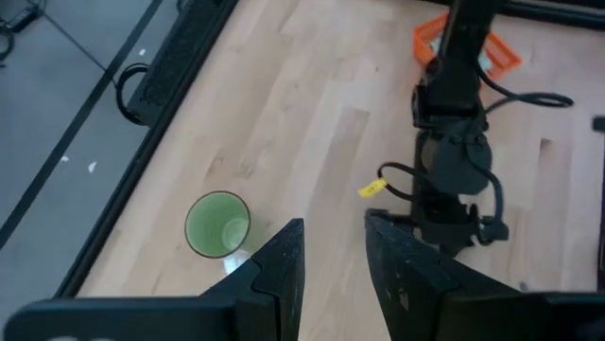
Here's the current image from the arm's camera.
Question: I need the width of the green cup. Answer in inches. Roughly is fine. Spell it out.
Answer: Four inches.

